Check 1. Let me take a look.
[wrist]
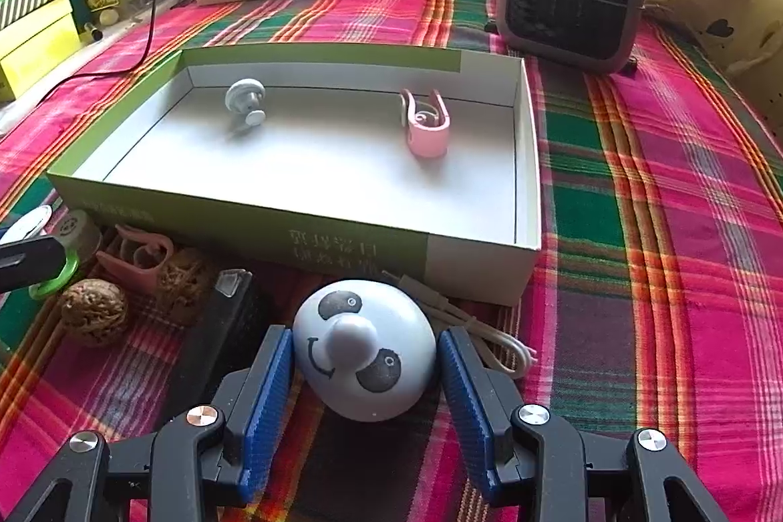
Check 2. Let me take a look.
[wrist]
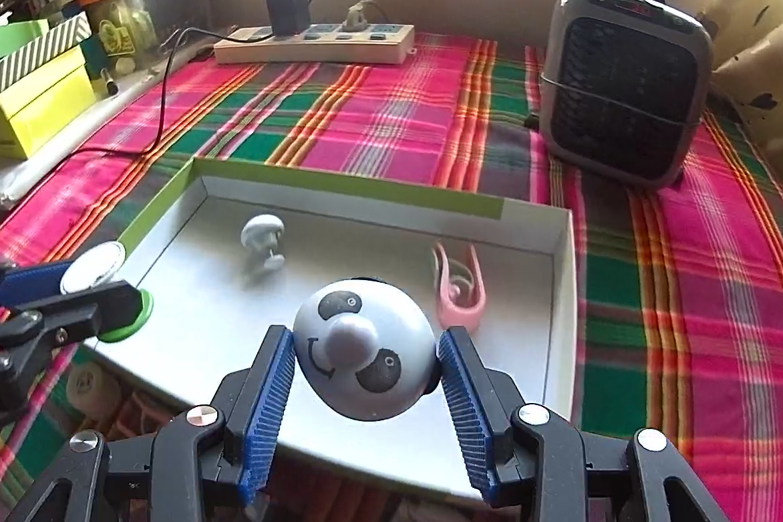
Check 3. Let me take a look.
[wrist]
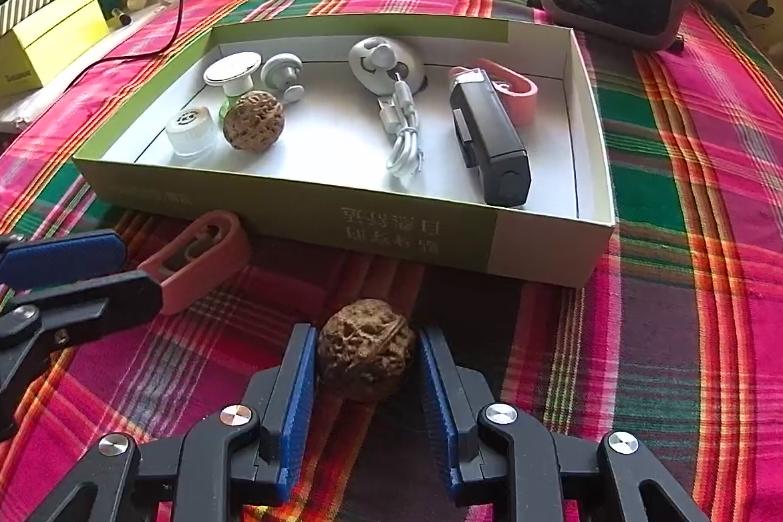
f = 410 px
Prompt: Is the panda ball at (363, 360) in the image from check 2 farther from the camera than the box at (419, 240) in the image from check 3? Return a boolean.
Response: False

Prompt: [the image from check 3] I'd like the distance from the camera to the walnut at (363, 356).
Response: ~107 mm.

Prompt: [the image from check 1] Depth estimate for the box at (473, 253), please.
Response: ~134 mm.

